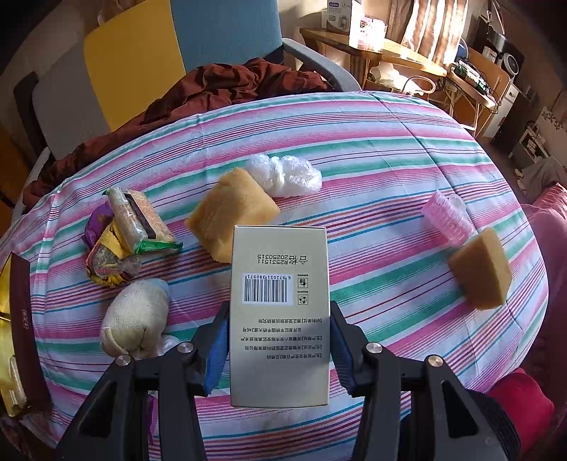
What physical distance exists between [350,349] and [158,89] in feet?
3.054

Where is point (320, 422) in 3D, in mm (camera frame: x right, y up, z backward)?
(33, -141, -132)

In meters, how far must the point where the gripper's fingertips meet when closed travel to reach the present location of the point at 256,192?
0.093

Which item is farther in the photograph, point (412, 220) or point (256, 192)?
point (412, 220)

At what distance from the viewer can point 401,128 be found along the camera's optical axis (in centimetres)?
28.4

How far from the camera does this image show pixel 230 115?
0.978 feet

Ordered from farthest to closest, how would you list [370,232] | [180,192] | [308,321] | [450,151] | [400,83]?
[400,83] → [450,151] → [180,192] → [370,232] → [308,321]

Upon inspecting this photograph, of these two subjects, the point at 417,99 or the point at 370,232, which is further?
the point at 417,99

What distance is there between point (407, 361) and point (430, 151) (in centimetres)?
33.5

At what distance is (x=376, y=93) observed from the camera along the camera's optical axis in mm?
341

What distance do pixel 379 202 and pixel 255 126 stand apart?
20.2cm

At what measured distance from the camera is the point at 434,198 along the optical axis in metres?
0.186

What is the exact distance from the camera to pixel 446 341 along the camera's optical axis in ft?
0.495

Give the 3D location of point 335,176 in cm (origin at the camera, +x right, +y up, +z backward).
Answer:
(6.6, 8.2, -23.7)

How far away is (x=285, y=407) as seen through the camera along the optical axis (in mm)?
89

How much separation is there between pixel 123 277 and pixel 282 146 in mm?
243

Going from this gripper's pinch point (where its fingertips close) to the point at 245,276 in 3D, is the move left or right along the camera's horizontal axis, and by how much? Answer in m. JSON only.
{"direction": "left", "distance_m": 0.018}

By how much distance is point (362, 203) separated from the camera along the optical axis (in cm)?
22.1

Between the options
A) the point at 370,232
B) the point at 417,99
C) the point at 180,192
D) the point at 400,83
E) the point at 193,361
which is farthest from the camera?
the point at 400,83

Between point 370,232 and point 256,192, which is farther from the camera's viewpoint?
point 370,232

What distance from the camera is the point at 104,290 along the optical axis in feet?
0.608

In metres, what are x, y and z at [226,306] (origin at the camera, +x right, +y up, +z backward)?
(-0.028, -0.032, -0.111)

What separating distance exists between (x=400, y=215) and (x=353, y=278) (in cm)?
9.6

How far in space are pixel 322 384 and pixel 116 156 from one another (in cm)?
42.8

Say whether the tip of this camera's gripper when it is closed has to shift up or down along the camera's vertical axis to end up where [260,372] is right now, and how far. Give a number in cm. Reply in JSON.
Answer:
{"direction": "down", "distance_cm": 2.5}

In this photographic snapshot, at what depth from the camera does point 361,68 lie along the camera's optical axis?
0.530 metres

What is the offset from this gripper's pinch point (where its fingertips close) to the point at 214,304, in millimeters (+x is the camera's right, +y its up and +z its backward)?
(-58, -14, -53)
